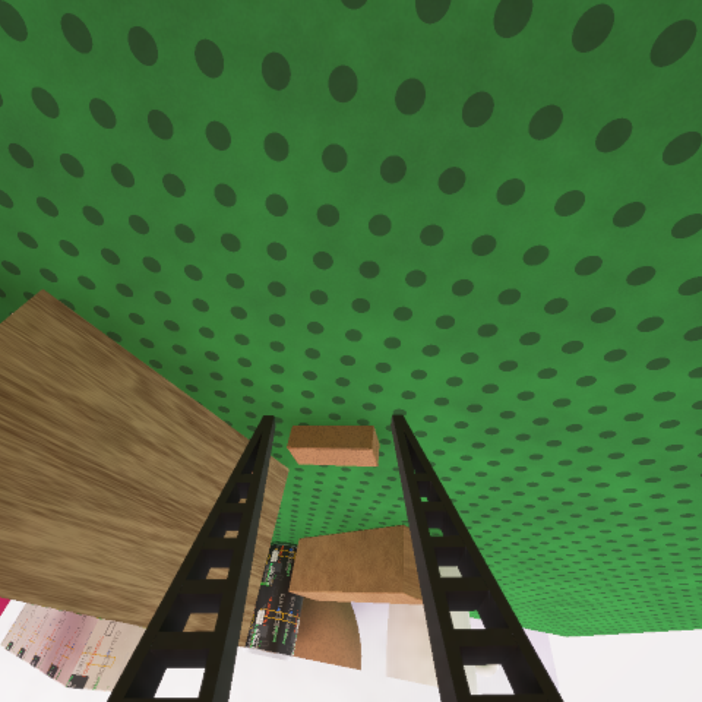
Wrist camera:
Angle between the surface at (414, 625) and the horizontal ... 88°
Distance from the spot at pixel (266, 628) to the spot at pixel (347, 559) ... 149 millimeters
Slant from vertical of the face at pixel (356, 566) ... 0°
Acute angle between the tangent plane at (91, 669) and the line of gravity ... 0°
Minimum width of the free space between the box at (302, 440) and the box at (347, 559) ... 169 millimeters
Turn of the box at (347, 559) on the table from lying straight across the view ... 44°
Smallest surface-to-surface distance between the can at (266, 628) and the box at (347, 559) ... 25 millimeters
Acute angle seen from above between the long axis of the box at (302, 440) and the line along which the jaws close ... 14°
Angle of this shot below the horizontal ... 43°
